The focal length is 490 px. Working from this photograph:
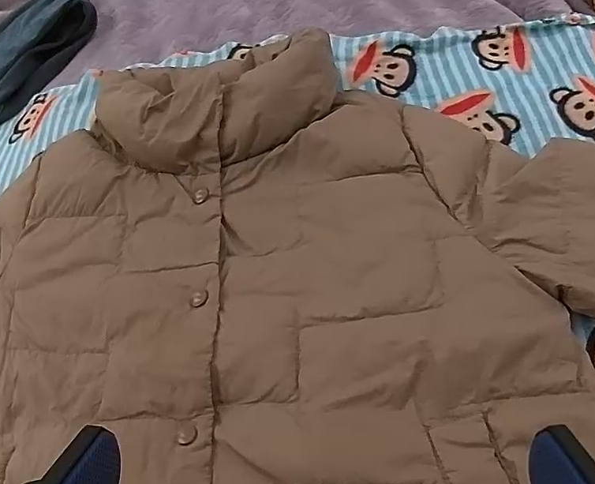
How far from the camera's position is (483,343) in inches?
11.17

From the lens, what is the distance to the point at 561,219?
1.073ft

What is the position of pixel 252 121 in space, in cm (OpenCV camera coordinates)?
(-3.9, -10.3, 40.5)

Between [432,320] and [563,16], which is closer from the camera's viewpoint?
[432,320]

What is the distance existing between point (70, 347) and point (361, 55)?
40.3cm

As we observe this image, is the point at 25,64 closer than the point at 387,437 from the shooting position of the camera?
No

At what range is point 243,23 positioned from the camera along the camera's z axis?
22.24 inches

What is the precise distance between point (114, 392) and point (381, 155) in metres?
0.275

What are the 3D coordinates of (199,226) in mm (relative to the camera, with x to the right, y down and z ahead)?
(-80, -14, 391)

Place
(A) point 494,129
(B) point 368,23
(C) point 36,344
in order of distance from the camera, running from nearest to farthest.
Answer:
(C) point 36,344 < (A) point 494,129 < (B) point 368,23

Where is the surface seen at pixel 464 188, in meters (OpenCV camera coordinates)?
(0.130, -0.044, 0.364)

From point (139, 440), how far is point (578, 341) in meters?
0.303

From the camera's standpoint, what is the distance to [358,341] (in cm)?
30.7

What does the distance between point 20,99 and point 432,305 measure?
591 mm

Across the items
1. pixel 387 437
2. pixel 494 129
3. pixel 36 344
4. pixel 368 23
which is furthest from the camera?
pixel 368 23

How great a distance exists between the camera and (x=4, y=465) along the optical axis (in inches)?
11.57

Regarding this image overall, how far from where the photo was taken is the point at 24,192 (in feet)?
1.376

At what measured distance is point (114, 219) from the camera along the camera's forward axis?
1.326 ft

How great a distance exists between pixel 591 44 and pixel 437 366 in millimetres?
415

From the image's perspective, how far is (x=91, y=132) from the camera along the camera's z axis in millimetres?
450

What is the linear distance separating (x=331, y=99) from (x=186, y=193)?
0.494ft

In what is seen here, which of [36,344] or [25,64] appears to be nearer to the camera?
[36,344]

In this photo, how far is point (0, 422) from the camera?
314 mm
